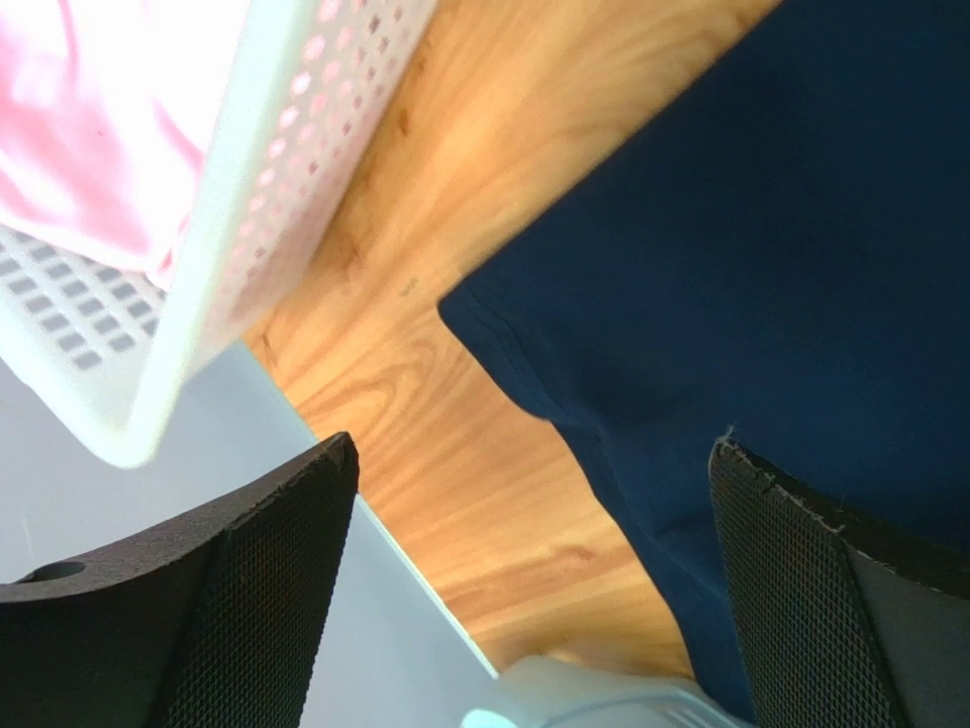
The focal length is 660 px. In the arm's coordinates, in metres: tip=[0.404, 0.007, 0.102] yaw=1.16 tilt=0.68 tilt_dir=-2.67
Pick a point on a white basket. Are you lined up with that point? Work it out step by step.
White basket: pixel (105, 342)
Where the gripper would land if lowered vertically: (678, 327)
Offset right in the picture ~ -0.209 m
Offset up in the picture ~ -0.027 m
Picture right, in the arm's axes = (cos(yaw), sin(yaw)) = (cos(1.16), sin(1.16)) = (0.399, 0.917)
Picture up, in the arm's axes = (-sin(yaw), cos(yaw)) = (-0.917, 0.399)
Move = offset right * picture right + offset up * picture up = -0.209 * (0.399, 0.917) + (-0.027) * (-0.917, 0.399) = (-0.059, -0.202) m
New position = tip + move = (0.404, 0.007) + (-0.059, -0.202) = (0.345, -0.195) m
Length of the move = sqrt((-0.059)**2 + (-0.202)**2) = 0.210 m
Lined up (within 0.02 m)? 0.210 >= 0.02, so no
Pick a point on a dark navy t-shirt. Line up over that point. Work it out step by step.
Dark navy t-shirt: pixel (846, 276)
Where the gripper would land if lowered vertically: (678, 327)
Offset right in the picture ~ 0.048 m
Offset up in the picture ~ 0.026 m
Picture right, in the arm's axes = (cos(yaw), sin(yaw)) = (cos(1.16), sin(1.16)) = (0.399, 0.917)
Picture up, in the arm's axes = (-sin(yaw), cos(yaw)) = (-0.917, 0.399)
Move = offset right * picture right + offset up * picture up = 0.048 * (0.399, 0.917) + 0.026 * (-0.917, 0.399) = (-0.005, 0.054) m
New position = tip + move = (0.404, 0.007) + (-0.005, 0.054) = (0.399, 0.061) m
Length of the move = sqrt((-0.005)**2 + 0.054**2) = 0.054 m
Lined up already (within 0.02 m)? 0.054 >= 0.02, so no
